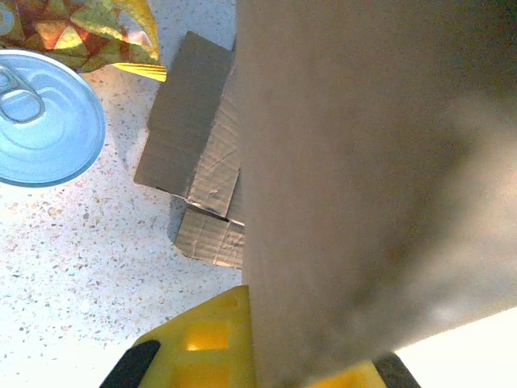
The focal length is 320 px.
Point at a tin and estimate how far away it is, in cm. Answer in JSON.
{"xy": [48, 121], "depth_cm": 17.7}
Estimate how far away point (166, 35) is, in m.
0.289
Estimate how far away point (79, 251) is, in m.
0.241
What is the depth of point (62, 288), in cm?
23.3
